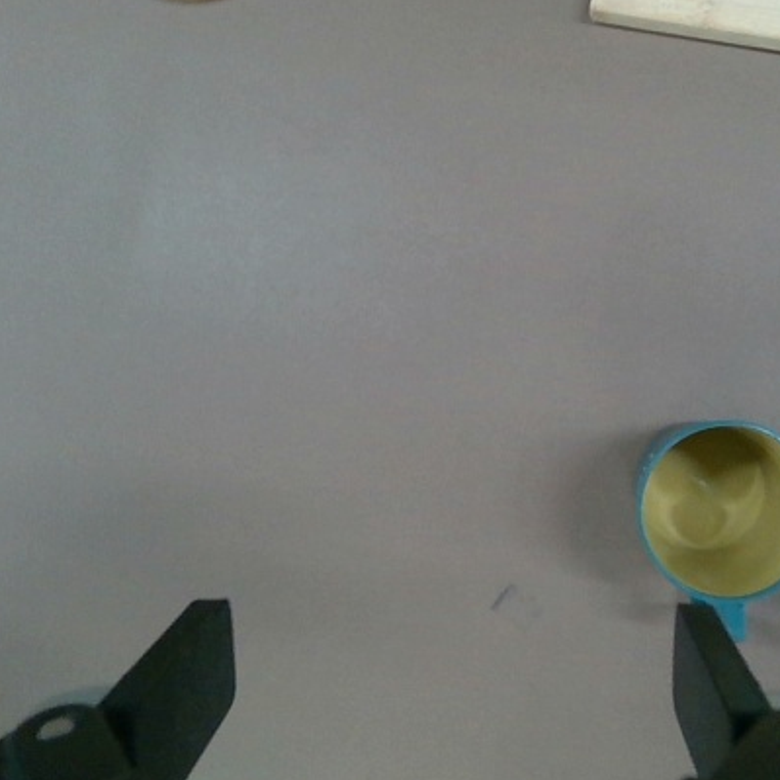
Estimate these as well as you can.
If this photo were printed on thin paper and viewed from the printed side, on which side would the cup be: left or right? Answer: Right.
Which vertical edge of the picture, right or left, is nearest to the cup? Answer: Right.
